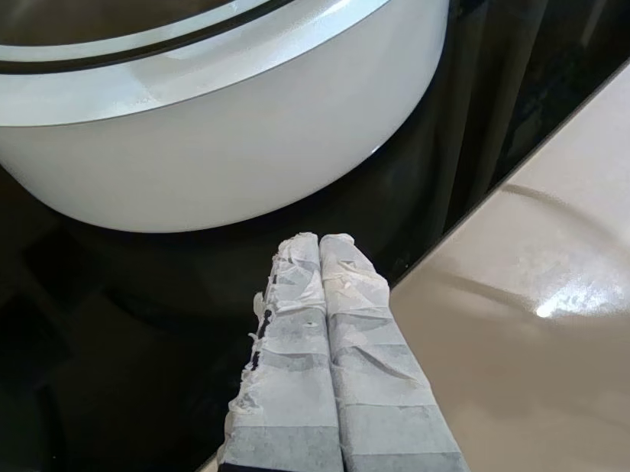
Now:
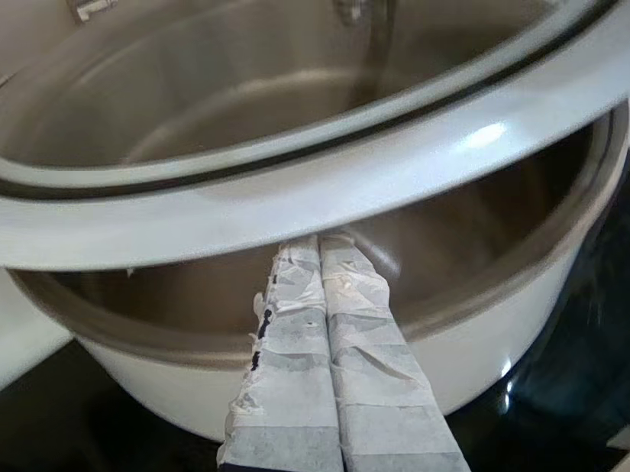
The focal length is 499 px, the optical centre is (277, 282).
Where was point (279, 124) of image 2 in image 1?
out of view
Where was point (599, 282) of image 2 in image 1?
[474, 69]
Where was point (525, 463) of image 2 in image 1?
[401, 219]
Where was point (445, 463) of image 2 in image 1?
on the gripper
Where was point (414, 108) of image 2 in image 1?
out of view
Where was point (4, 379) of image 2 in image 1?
out of view
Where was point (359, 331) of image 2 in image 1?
on the gripper
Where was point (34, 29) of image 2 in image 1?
out of view
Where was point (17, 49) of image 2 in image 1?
out of view
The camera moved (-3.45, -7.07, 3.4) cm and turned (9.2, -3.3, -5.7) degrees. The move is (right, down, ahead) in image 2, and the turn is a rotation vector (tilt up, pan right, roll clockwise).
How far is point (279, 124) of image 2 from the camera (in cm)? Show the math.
In image 1: out of view, so can't triangulate
Depth by eye ≈ 37.5 cm
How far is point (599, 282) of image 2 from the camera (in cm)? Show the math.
In image 1: (474, 69)
Lens distortion: small
Without the rotation = (474, 69) rotated by (-9.2, 3.3, 5.7) degrees = (513, 175)
Shift in y = 175 − 282 = -107 px
Pixels from centre = 175 − 282 = -107 px
Depth = (focal length × move down − pixels from centre × move ahead) / shift = (499 × (-7.07) − (-107) × 3.4) / (-107) = (-3527.93 − (-363.8)) / (-107) = -3164.13 / (-107) = 29.6 cm
